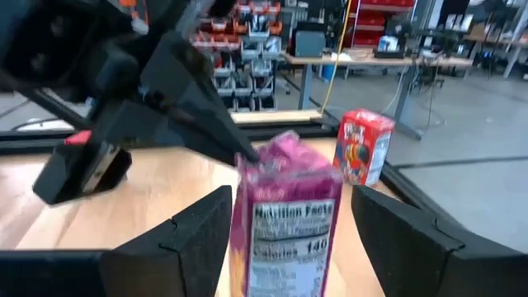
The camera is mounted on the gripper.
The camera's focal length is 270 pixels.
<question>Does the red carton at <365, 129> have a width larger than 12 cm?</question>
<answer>no</answer>
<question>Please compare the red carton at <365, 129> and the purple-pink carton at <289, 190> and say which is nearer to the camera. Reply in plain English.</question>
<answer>Between the red carton at <365, 129> and the purple-pink carton at <289, 190>, the lens is nearest to the purple-pink carton.</answer>
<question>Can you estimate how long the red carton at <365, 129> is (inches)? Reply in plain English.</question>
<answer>At its longest, the red carton at <365, 129> measures roughly 4.8 in.</answer>
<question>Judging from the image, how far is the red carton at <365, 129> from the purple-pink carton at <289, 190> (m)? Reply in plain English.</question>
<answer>In the real scene, the red carton at <365, 129> and the purple-pink carton at <289, 190> are separated by 0.340 m, point to point.</answer>
